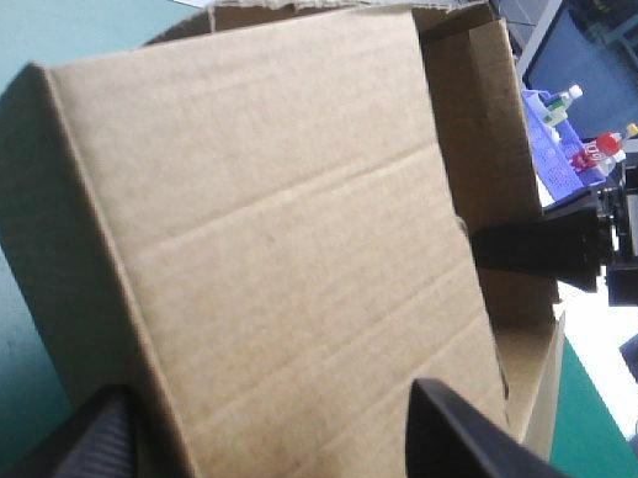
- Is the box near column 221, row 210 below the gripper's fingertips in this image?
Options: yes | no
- no
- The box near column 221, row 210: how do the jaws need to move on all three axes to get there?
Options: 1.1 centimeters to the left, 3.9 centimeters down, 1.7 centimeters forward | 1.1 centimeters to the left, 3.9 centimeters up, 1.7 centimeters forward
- 1.1 centimeters to the left, 3.9 centimeters up, 1.7 centimeters forward
